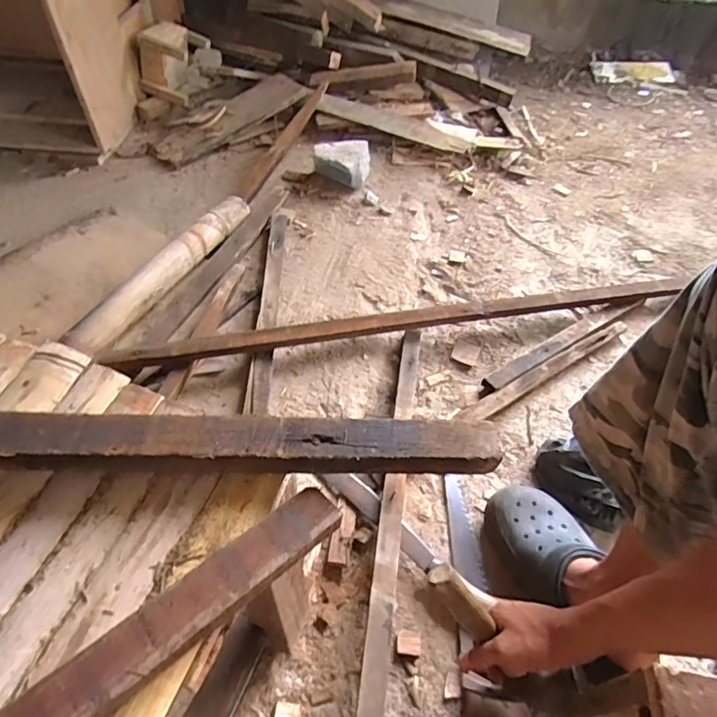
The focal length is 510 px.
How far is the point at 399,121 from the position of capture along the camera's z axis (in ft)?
4.28

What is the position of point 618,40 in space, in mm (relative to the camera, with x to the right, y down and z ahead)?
(865, -1058, 1693)

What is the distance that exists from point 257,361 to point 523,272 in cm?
61.9

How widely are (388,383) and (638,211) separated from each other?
0.85 metres

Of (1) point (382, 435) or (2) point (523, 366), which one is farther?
(2) point (523, 366)

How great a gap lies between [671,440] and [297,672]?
50.1 centimetres

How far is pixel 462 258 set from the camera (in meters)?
1.11

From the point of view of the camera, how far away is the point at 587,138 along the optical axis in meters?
1.48

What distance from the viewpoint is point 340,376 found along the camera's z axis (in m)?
0.87

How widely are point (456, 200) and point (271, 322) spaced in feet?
1.97

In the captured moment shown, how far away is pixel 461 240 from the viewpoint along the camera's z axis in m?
1.16

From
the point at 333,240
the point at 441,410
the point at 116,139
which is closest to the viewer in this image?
the point at 441,410

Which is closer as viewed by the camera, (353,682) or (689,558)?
(689,558)

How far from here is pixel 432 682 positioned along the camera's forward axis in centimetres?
62.6

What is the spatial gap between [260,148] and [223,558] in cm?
121.8

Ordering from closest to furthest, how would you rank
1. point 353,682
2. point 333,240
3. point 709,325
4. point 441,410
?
point 709,325 → point 353,682 → point 441,410 → point 333,240

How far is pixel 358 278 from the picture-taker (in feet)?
3.33

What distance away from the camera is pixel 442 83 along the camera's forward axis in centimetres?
144.2

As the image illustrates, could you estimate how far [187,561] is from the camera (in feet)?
0.95

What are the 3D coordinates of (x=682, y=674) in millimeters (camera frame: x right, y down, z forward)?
(294, 288, 462)

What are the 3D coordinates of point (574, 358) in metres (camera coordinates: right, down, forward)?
(0.403, -0.001, 0.949)

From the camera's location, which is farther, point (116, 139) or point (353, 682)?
point (116, 139)

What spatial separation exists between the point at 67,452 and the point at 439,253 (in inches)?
36.74
